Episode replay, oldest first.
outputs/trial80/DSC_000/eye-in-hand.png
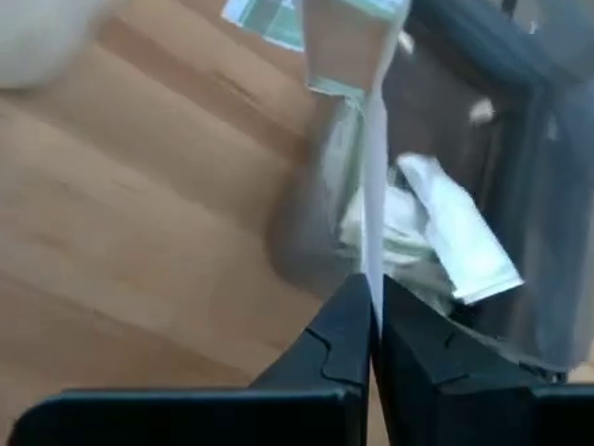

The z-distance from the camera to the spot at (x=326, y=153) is 23.3 centimeters.
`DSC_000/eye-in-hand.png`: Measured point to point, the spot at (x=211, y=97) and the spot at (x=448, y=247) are 14.1 centimeters apart.
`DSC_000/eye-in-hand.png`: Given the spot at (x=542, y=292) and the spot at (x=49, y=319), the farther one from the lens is the spot at (x=542, y=292).
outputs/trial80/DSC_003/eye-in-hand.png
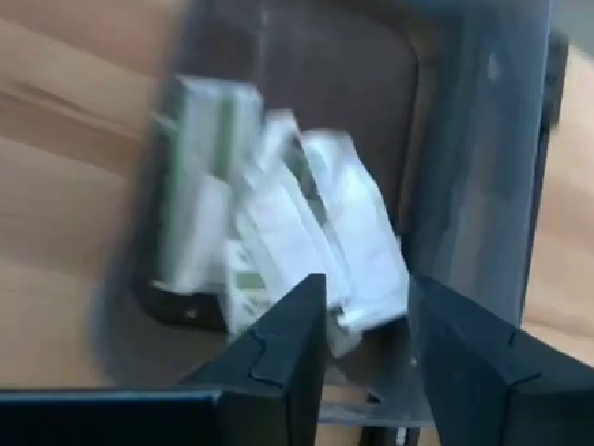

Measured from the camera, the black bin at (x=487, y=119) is 21.3 centimeters away.
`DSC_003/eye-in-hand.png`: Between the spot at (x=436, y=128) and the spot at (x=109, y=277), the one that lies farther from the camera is the spot at (x=436, y=128).
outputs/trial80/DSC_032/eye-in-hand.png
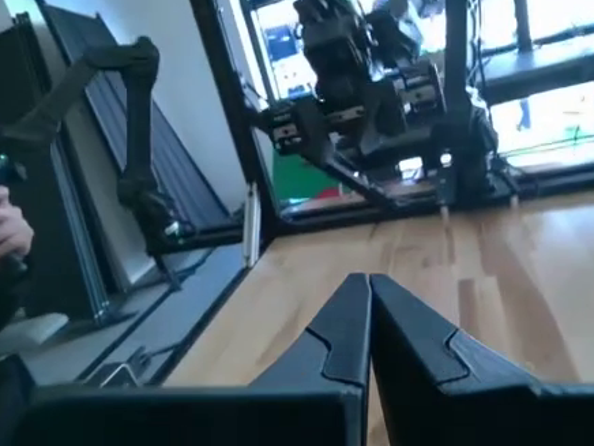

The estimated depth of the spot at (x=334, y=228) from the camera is 78.2 centimeters.
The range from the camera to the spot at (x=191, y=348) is 53.9 centimeters.
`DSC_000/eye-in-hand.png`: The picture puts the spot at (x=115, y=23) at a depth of 21.0 centimeters.
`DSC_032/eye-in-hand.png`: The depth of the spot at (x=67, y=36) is 249.6 centimeters.
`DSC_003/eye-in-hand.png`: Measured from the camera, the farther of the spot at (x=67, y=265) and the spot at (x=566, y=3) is the spot at (x=566, y=3).
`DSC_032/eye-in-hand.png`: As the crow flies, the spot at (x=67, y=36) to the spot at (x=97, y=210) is 99.5 centimeters.
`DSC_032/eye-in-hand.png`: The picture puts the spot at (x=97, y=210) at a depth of 278.2 centimeters.
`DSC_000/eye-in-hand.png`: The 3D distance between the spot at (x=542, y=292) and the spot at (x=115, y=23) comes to 24.6 centimeters.
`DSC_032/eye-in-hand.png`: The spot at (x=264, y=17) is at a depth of 350.8 centimeters.
